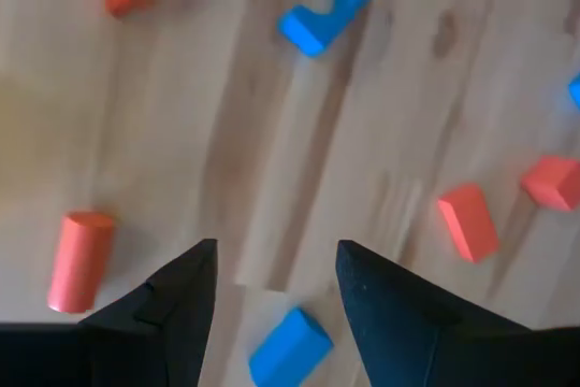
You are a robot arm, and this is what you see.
**From the camera's view, does putting your hand on the left side of the blue block at x=289, y=344 and pushing move the blue block at x=289, y=344 toward the red cylinder at x=81, y=261?**
no

**If the photo is rotated 180 degrees, on which side of the blue block at x=289, y=344 does the red cylinder at x=81, y=261 appear, left or right?**
right

**If pixels are streamed from the bottom row upward, does the red cylinder at x=81, y=261 arrive before the blue block at x=289, y=344?**
no

